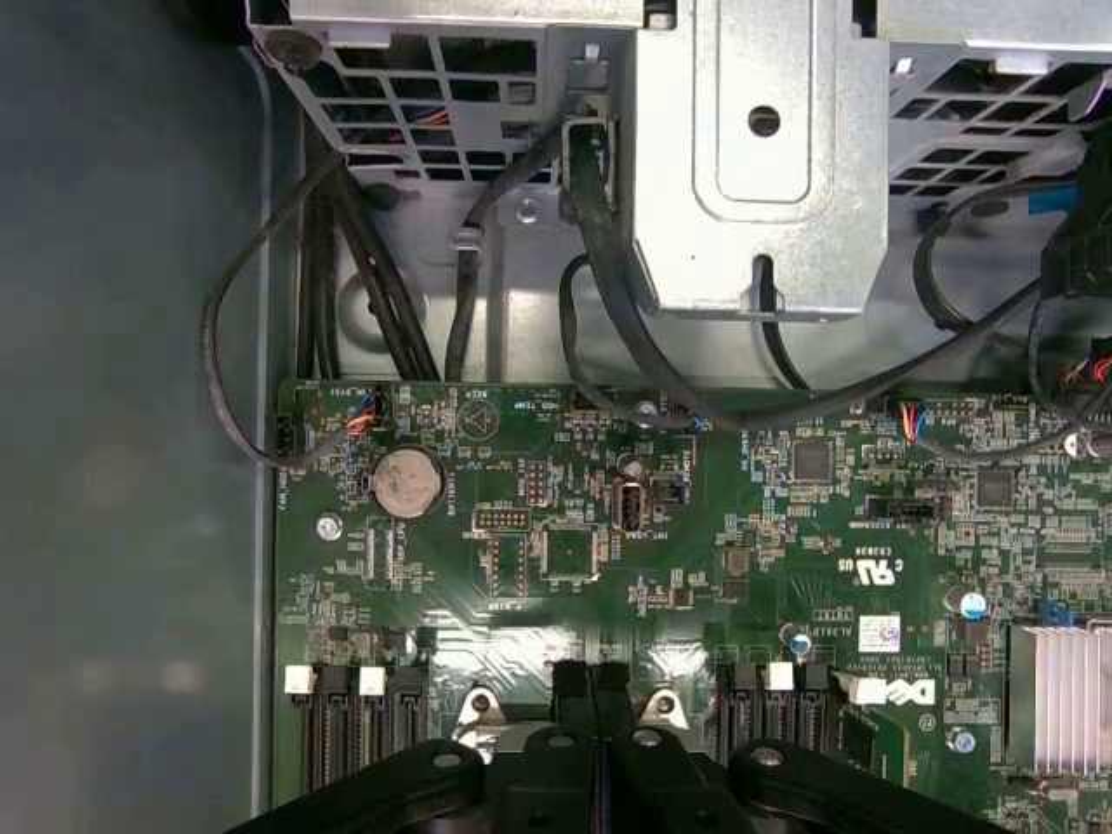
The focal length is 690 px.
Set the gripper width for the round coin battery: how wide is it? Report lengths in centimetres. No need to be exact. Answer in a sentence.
The real width of the round coin battery is roughly 2 centimetres.
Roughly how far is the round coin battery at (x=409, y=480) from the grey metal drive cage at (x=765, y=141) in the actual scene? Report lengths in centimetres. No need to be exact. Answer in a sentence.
A straight line from the round coin battery to the grey metal drive cage would be 13 centimetres long.
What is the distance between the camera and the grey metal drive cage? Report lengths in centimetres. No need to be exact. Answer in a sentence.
The range from the camera to the grey metal drive cage is 13 centimetres.
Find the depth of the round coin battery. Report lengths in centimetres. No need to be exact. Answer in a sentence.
Along the camera's viewing axis, the round coin battery is 20 centimetres out.
